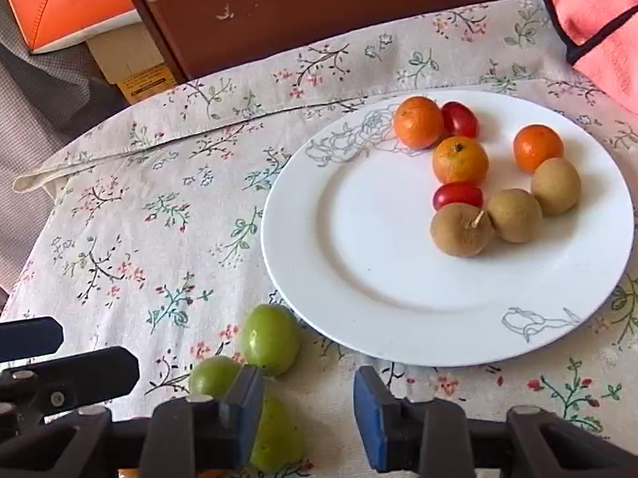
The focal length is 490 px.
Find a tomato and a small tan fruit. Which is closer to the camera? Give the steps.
Tomato: at (458, 192), depth: about 24.2 cm
Small tan fruit: at (513, 210), depth: about 21.6 cm
Depths: 21.6 < 24.2
Closer: small tan fruit
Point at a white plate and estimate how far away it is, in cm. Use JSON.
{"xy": [351, 254], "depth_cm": 25.8}
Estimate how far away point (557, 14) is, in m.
0.297
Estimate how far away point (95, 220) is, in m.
0.365
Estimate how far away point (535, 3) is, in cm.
30.9
